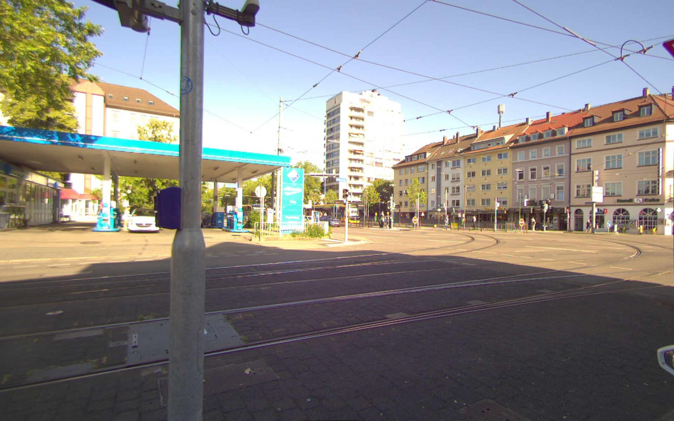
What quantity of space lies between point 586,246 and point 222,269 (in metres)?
16.3

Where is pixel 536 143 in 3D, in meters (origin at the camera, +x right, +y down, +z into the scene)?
(33.75, -11.43, 59.28)

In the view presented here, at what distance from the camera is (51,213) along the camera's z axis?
122 ft

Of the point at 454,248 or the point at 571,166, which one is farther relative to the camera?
the point at 571,166

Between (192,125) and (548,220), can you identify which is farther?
(548,220)

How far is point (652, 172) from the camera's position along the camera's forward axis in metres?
45.8

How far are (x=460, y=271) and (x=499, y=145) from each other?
64.0 meters

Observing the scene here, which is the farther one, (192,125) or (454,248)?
(454,248)

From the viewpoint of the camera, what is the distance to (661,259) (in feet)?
38.0

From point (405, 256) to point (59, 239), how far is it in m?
14.9

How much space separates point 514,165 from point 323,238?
182 feet

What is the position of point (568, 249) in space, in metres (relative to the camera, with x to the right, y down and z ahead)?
(9.64, 1.46, 14.54)

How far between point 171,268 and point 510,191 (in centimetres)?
6550

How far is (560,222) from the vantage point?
185ft

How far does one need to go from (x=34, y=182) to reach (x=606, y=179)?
6789 cm

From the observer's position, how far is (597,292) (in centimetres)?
640

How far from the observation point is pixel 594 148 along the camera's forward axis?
51.7 metres

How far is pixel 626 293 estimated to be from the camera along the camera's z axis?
629cm

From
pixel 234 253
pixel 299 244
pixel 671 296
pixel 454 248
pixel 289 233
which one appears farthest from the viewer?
pixel 289 233

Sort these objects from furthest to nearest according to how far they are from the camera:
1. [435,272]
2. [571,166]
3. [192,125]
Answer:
1. [571,166]
2. [435,272]
3. [192,125]

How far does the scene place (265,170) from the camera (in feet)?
92.5

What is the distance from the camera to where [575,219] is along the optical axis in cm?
5549

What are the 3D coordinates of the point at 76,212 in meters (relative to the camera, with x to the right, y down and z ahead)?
(-34.78, -0.12, 45.60)
